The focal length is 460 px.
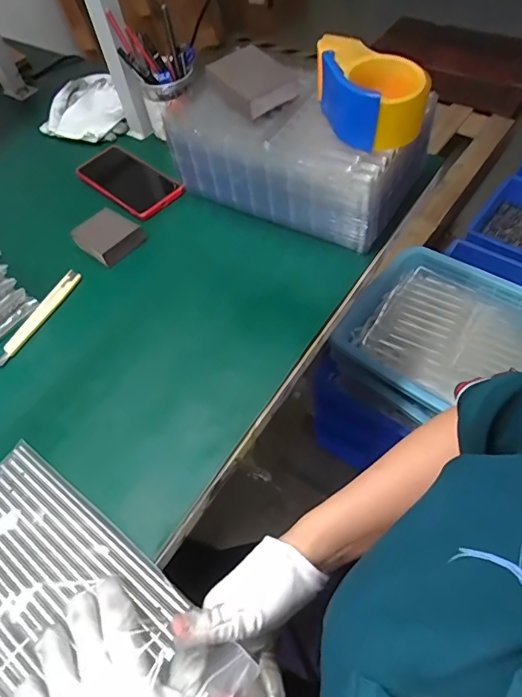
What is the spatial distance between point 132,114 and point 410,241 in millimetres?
805

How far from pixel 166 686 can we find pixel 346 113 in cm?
50.0

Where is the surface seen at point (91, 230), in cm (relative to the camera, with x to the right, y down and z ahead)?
(-20.5, -14.2, 55.7)

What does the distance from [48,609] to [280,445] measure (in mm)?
845

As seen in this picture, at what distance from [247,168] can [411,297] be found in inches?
16.29

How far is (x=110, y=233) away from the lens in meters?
0.553

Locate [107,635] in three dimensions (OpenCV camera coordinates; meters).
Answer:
(-0.106, 0.197, 0.318)

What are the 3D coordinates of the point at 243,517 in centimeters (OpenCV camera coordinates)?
(-3.4, 33.2, 90.5)

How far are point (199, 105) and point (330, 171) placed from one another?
0.607ft

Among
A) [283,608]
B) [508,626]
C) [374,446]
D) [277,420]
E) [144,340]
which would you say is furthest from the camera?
[277,420]

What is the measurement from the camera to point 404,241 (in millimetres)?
1218

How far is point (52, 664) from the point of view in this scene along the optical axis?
31.7 centimetres

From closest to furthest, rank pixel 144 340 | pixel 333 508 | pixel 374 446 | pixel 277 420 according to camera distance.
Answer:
1. pixel 333 508
2. pixel 144 340
3. pixel 374 446
4. pixel 277 420

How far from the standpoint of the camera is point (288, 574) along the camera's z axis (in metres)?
0.335

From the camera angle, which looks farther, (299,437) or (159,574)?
(299,437)

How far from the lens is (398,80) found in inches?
17.47

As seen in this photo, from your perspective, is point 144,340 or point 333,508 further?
point 144,340

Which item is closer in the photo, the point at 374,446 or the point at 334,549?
the point at 334,549

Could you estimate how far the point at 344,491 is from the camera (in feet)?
1.237

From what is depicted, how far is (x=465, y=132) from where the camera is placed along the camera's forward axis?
1.638 meters

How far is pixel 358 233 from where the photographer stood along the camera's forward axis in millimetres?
516

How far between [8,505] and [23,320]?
0.220 metres

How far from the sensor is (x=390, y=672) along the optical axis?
0.227 m
